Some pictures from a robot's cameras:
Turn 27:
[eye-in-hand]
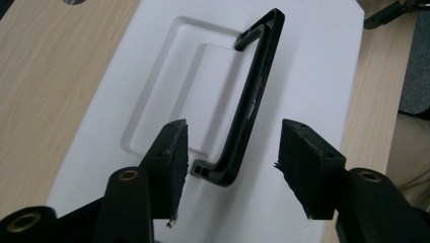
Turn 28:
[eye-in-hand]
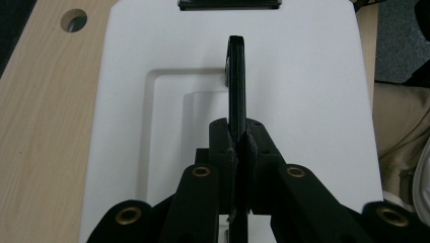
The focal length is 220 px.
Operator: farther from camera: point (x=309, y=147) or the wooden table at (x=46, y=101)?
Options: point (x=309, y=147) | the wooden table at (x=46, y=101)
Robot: the wooden table at (x=46, y=101)
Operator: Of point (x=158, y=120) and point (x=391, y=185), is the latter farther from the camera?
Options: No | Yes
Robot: Yes
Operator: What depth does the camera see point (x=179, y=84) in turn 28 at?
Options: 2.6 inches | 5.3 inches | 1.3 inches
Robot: 5.3 inches
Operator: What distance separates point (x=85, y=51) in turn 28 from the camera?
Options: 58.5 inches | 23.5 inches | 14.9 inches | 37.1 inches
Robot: 14.9 inches
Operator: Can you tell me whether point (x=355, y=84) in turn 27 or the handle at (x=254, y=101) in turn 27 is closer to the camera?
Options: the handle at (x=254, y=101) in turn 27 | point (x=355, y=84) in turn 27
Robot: the handle at (x=254, y=101) in turn 27
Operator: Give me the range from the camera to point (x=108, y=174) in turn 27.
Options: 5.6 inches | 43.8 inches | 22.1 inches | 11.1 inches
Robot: 5.6 inches
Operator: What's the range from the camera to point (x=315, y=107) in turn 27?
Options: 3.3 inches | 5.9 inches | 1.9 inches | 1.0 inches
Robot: 5.9 inches
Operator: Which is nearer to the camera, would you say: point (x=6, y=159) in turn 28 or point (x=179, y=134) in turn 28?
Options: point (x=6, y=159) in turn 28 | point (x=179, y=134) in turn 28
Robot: point (x=179, y=134) in turn 28
